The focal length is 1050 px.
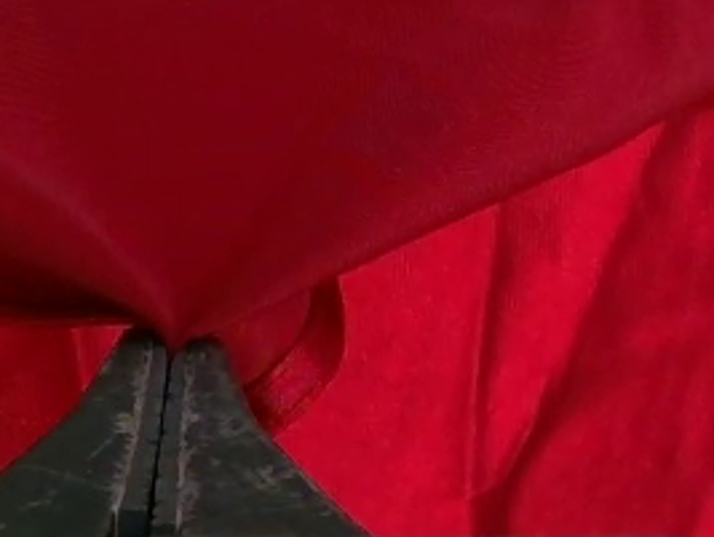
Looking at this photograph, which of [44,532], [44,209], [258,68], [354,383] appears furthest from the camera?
[354,383]

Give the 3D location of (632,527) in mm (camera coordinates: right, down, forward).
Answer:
(72, 69, 291)

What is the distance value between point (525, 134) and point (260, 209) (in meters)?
0.060

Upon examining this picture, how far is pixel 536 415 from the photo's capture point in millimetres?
273

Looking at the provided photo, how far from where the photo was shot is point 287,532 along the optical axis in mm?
79

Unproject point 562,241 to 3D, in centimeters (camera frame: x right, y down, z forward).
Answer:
(4.9, -0.7, 26.1)

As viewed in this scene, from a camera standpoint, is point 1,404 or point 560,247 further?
point 560,247

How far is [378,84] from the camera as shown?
0.210 metres

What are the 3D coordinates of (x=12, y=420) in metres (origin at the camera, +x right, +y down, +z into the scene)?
(-0.075, 0.033, 0.221)

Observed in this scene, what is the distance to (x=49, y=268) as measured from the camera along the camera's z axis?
17.7 centimetres

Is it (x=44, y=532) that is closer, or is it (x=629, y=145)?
(x=44, y=532)

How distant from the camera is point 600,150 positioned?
0.243 meters

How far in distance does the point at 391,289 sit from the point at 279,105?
0.058 meters

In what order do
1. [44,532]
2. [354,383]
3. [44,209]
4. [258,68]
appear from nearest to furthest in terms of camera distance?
[44,532], [44,209], [258,68], [354,383]

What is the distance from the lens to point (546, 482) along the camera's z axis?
278 mm

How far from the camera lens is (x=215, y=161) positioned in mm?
198

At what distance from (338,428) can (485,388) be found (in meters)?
0.039

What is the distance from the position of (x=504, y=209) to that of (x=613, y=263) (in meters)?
0.038

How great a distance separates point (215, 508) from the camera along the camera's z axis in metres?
0.083

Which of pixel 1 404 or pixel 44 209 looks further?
pixel 1 404

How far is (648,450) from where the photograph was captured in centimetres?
29.0

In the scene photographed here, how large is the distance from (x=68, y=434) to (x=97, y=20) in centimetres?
11.2

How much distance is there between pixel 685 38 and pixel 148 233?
12.7cm
